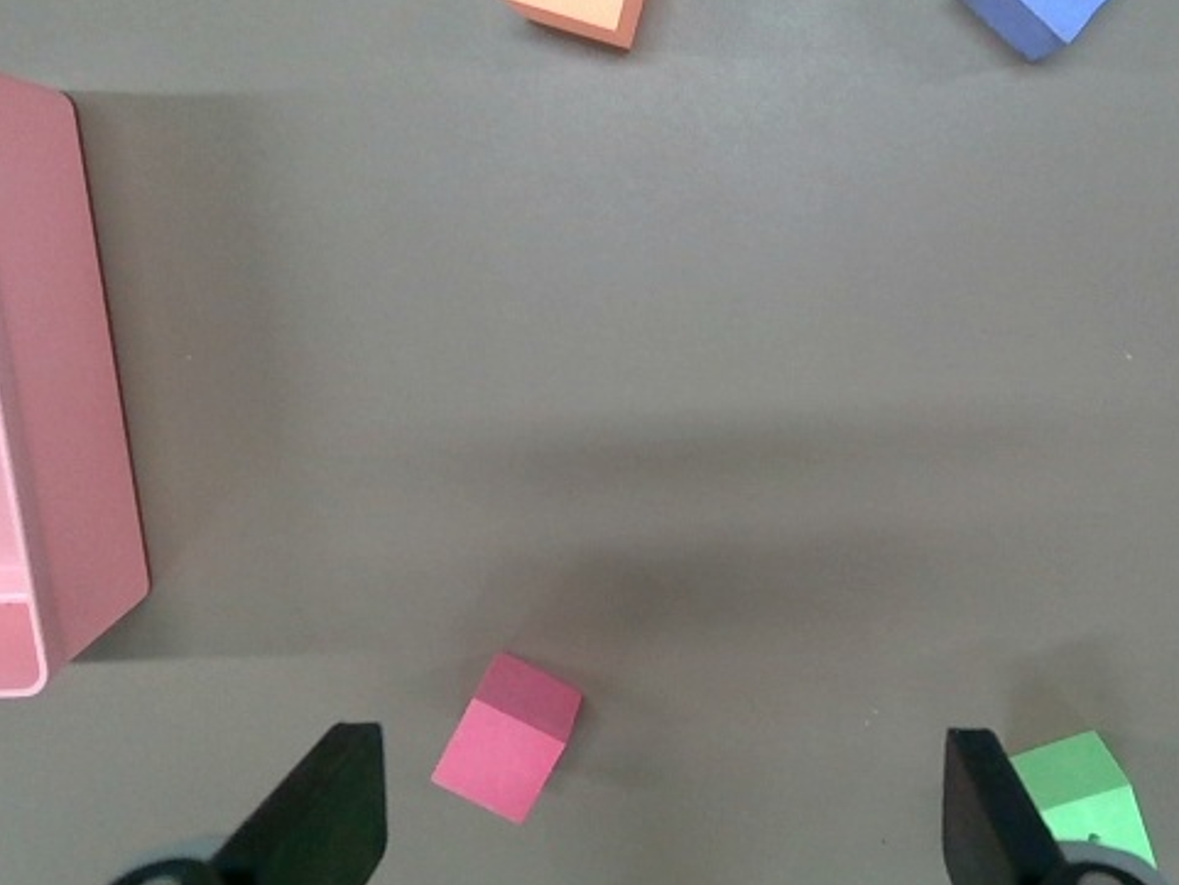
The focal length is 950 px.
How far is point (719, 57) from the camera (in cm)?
52.2
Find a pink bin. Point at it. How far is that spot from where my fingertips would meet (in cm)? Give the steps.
Where the fingertips would meet: at (668, 749), depth ≈ 16.4 cm
Pink bin: at (42, 565), depth ≈ 48.4 cm
Forward = object depth - fingertip depth = 48.4 - 16.4 = 32.0 cm
Right of the fingertips ≈ -34.2 cm
Down from the fingertips ≈ 2.7 cm
Distance = √(forward² + right² + down²) = √(32.0² + (-34.2)² + 2.7²) = 46.9 cm
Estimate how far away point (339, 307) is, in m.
0.549
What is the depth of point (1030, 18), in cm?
46.8
